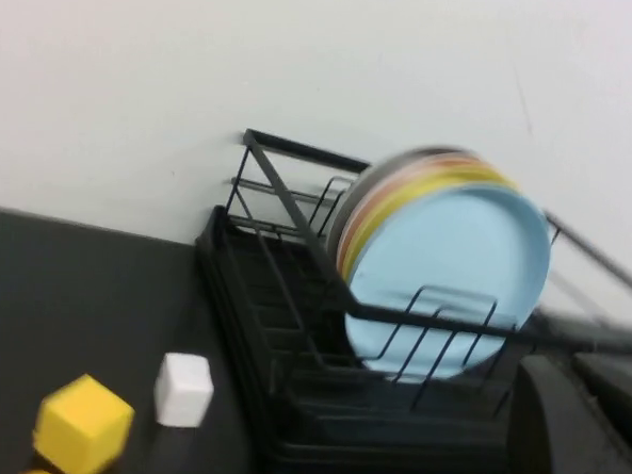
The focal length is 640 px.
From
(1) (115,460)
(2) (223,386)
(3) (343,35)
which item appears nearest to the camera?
(1) (115,460)

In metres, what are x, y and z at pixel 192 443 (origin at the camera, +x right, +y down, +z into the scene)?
(-0.084, 0.142, 0.441)

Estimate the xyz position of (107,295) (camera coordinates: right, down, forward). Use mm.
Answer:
(-181, 51, 560)

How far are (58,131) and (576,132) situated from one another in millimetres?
607

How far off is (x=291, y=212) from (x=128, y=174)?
21.4 cm

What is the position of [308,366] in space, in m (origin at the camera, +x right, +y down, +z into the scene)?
(-0.007, 0.115, 0.566)

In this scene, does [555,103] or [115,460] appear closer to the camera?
[115,460]

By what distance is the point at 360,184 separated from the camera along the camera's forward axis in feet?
2.042

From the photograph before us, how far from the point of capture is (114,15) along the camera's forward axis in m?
0.578

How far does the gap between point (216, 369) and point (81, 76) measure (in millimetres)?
297

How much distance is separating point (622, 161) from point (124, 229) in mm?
646

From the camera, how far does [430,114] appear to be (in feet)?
2.410

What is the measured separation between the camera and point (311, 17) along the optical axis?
635mm

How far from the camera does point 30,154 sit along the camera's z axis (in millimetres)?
612

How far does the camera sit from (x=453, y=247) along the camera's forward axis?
58.9cm

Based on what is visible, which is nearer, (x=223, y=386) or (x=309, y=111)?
(x=223, y=386)

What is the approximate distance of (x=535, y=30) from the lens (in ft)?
2.379

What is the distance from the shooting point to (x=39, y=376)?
44.6cm

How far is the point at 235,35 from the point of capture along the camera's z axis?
0.620 metres

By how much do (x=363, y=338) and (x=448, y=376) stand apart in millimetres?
110

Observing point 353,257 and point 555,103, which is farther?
point 555,103

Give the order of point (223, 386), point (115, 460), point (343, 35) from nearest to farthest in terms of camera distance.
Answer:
1. point (115, 460)
2. point (223, 386)
3. point (343, 35)

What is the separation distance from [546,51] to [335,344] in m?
0.422
